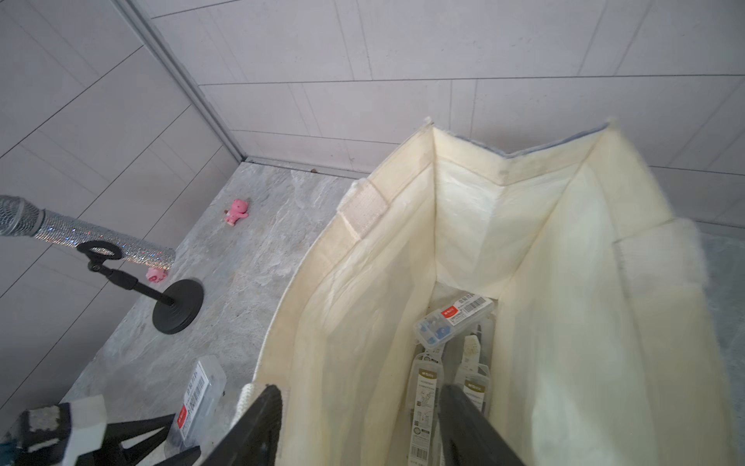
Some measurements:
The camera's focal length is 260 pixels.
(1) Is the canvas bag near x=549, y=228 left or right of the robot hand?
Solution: Right.
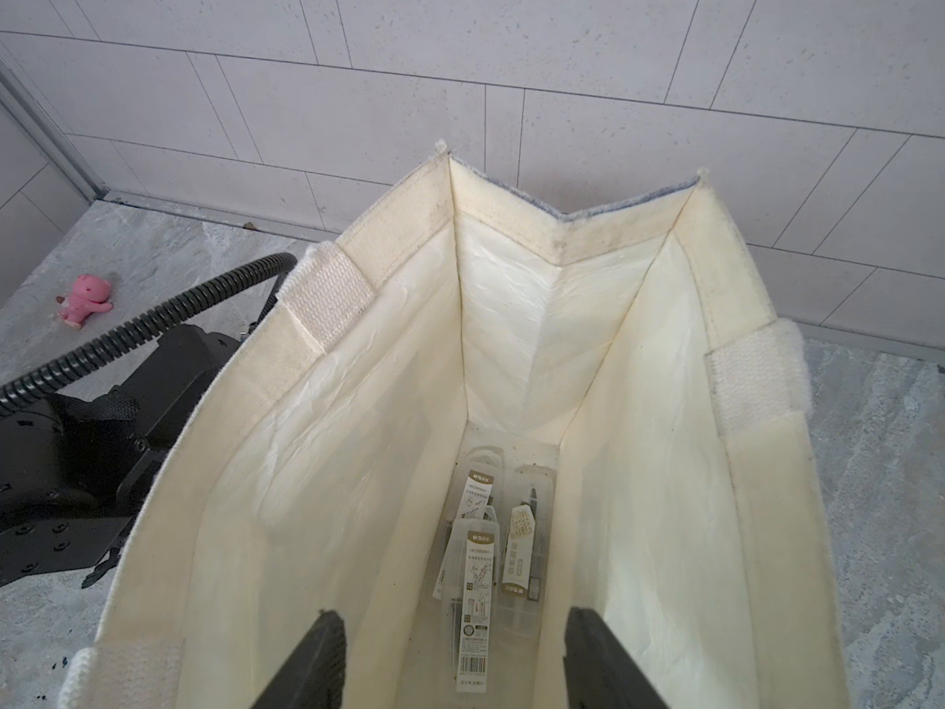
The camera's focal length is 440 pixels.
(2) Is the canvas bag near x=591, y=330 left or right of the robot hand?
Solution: Right.
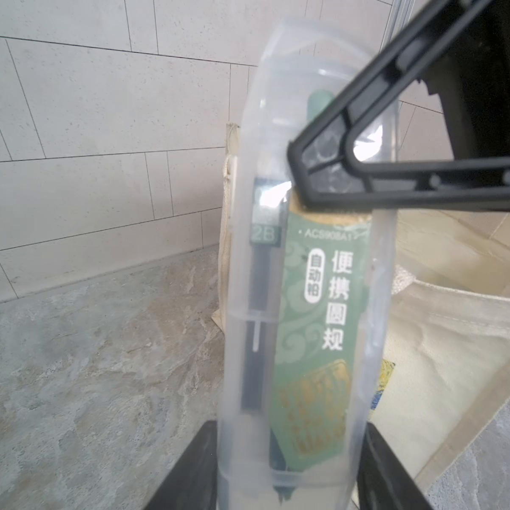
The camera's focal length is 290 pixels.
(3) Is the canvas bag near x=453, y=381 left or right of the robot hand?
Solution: Right.
